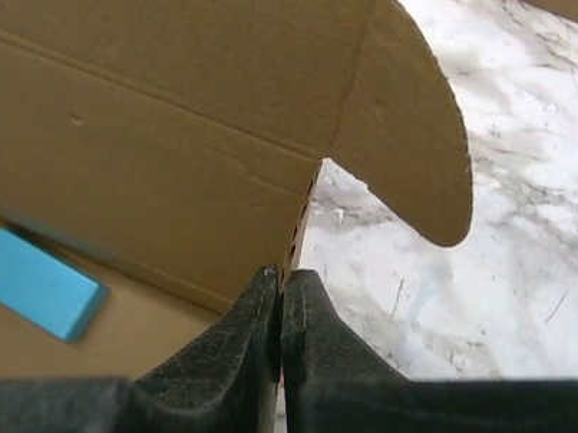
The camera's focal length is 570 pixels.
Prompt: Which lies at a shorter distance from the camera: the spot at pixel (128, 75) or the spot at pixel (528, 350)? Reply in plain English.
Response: The spot at pixel (128, 75), by the look of it.

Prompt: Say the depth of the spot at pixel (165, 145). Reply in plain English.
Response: Close to 15.8 cm.

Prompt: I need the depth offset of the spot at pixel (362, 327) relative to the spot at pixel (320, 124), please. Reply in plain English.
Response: I'd say 15.1 cm.

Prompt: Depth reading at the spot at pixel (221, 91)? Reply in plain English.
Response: The spot at pixel (221, 91) sits about 13.4 cm away.

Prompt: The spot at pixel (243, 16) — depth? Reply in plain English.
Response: About 11.6 cm from the camera.

